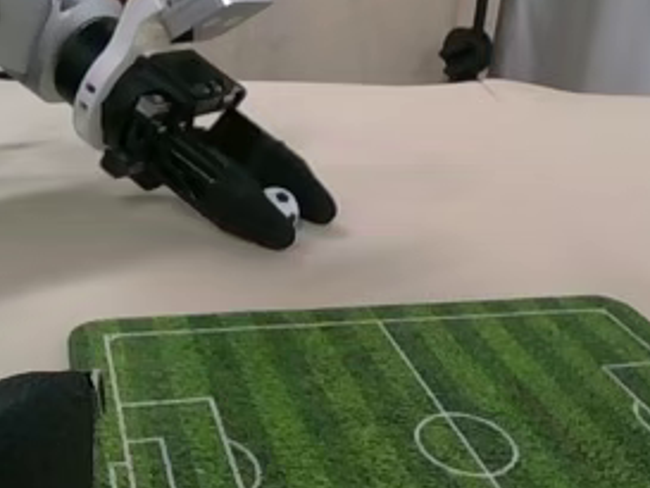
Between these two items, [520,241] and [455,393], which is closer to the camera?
[455,393]

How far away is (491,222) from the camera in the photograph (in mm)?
495

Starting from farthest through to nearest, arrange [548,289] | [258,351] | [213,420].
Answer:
[548,289], [258,351], [213,420]

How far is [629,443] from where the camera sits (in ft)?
0.991

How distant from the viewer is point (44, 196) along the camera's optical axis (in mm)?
473

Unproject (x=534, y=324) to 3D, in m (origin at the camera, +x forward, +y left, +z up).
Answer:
(0.382, -0.087, -0.033)

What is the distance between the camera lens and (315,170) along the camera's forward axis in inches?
21.75

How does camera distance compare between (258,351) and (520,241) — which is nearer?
(258,351)

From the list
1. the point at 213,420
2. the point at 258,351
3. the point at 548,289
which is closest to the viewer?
the point at 213,420

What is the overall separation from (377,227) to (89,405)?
0.388 m

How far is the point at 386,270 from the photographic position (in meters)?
0.423

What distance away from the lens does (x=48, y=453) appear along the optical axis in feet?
0.284

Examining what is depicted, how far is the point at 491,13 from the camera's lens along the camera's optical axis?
1.308 meters

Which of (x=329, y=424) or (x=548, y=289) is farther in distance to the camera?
(x=548, y=289)

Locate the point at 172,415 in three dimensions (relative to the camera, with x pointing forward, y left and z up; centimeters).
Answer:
(29.8, 4.8, -5.4)

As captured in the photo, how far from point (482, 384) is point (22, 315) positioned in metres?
0.171

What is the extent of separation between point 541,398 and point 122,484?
0.489 ft

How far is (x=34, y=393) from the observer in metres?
0.087

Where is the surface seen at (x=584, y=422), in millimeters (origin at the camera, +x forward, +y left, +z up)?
(313, -89, -61)

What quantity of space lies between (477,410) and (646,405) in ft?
0.213

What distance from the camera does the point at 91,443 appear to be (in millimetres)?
96

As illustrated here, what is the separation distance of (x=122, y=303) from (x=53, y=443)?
0.948 ft
